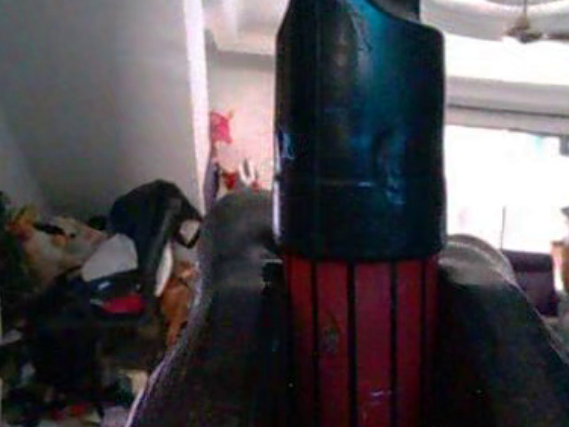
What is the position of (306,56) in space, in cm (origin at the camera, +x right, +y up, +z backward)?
(0.3, 1.8, -7.2)

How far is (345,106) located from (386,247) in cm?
1.7

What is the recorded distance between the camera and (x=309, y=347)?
0.077 m

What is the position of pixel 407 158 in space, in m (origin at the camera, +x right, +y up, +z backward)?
(0.014, 0.006, -0.072)

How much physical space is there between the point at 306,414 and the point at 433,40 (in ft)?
0.162

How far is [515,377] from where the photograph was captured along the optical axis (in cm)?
6.5

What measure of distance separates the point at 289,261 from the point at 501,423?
0.031 m

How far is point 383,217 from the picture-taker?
0.071m

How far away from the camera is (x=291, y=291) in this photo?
78 mm

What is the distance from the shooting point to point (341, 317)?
7.4 centimetres

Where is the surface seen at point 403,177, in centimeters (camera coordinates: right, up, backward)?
(1.4, 0.4, -7.2)

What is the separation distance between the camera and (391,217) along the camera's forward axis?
0.071 m

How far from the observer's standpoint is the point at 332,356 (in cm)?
7.6

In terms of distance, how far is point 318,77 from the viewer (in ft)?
0.233

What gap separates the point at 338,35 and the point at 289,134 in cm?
1.3

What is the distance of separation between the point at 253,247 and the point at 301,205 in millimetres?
21

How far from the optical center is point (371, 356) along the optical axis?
0.243 feet

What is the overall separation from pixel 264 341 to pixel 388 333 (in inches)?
0.58
